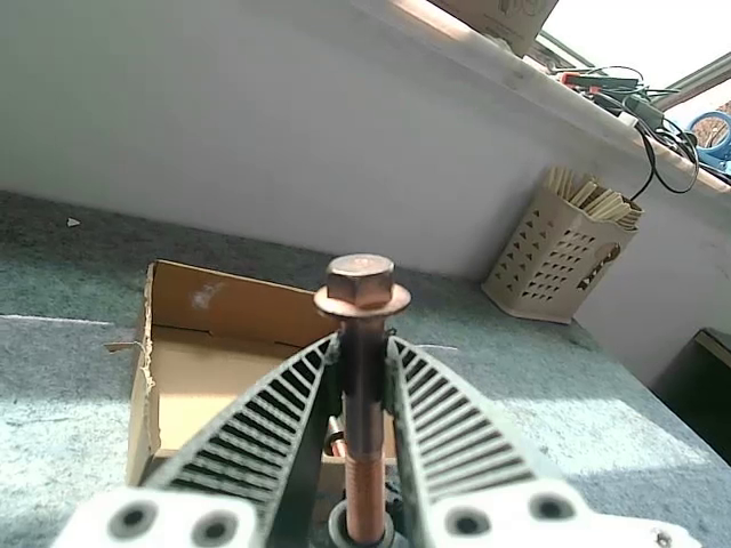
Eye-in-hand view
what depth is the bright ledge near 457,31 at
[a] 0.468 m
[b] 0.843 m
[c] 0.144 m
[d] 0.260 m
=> a
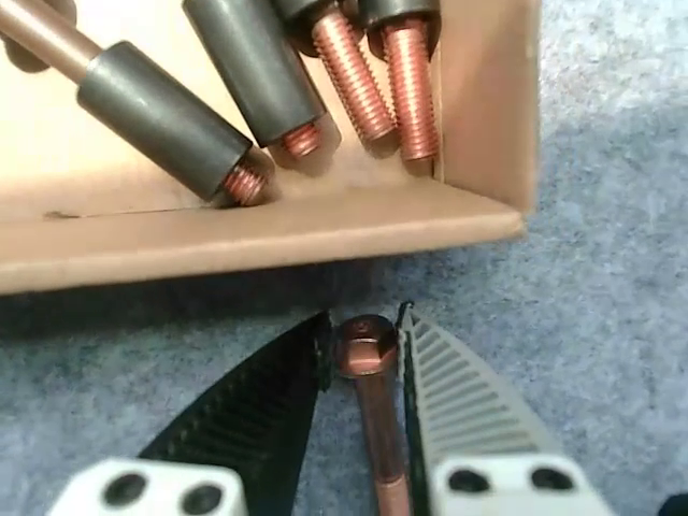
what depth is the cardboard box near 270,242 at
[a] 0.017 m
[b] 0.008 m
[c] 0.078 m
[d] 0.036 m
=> c
